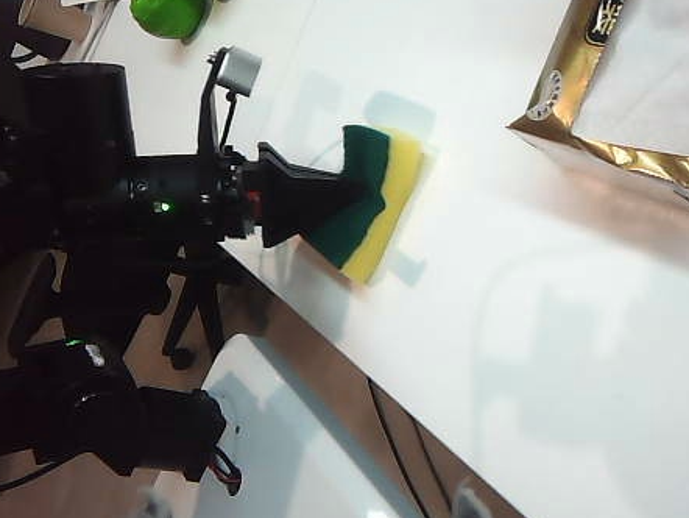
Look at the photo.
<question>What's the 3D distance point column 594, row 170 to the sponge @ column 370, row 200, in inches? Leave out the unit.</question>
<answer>7.4</answer>
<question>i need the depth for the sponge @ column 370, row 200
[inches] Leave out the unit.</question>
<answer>19.2</answer>
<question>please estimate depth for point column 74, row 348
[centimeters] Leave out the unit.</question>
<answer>53.6</answer>
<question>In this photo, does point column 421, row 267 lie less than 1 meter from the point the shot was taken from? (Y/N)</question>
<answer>Y</answer>
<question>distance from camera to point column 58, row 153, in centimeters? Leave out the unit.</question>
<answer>42.3</answer>
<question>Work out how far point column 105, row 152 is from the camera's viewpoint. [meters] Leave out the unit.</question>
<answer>0.431</answer>
